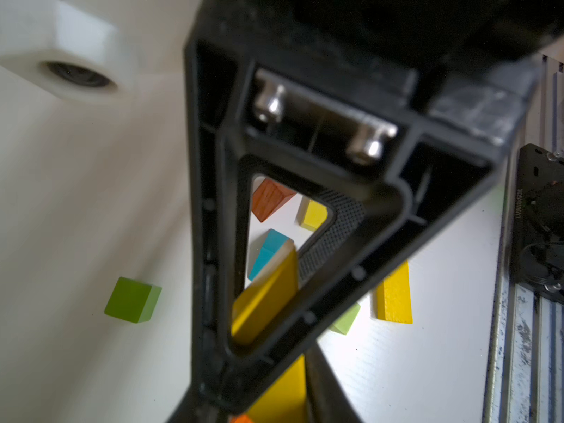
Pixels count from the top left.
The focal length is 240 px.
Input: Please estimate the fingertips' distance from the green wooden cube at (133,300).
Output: About 15.9 cm
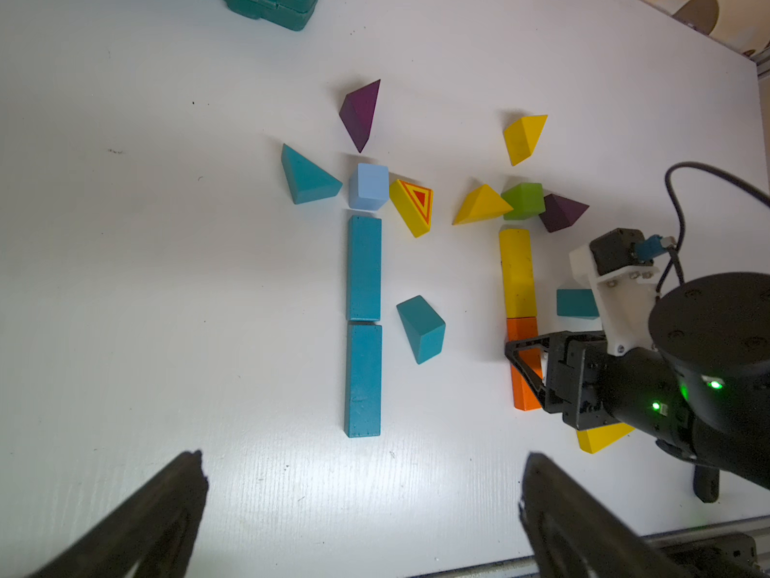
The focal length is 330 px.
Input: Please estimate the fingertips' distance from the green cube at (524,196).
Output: About 33.1 cm
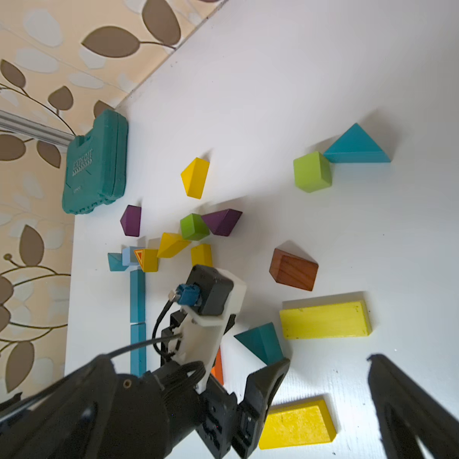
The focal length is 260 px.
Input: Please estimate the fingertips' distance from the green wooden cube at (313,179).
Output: About 21.0 cm
